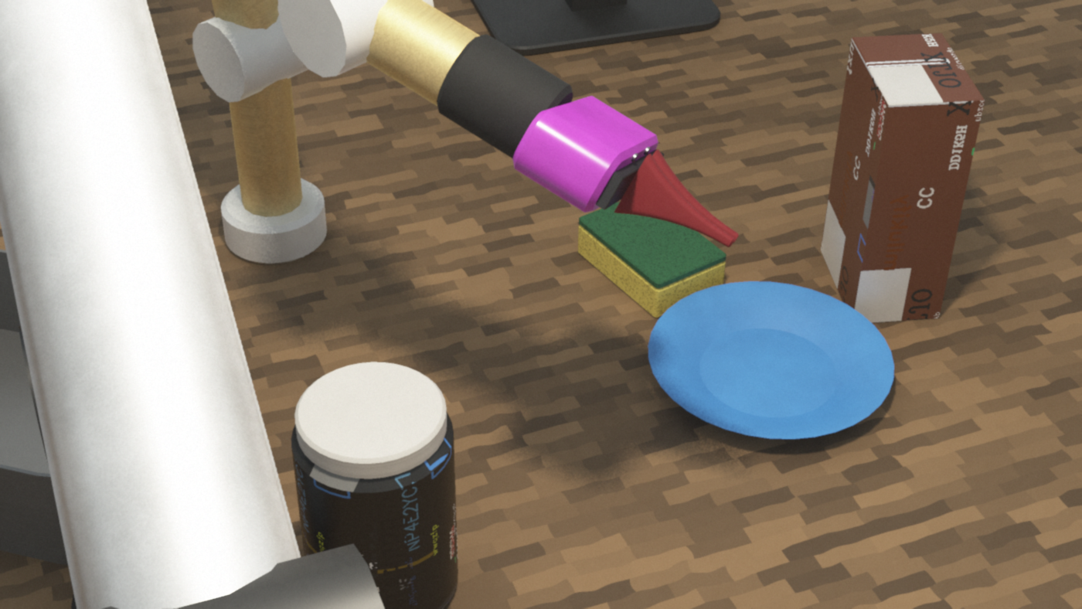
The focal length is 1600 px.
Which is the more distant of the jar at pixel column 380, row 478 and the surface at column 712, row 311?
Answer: The surface at column 712, row 311.
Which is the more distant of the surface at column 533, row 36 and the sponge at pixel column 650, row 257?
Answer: The surface at column 533, row 36.
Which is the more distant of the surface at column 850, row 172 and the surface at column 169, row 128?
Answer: The surface at column 850, row 172.
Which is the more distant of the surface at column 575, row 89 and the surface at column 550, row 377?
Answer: The surface at column 575, row 89.
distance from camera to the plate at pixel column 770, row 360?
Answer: Roughly 1.122 m.
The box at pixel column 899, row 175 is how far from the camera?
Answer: Roughly 1.083 m.
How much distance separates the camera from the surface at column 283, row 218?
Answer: Roughly 1.199 m.
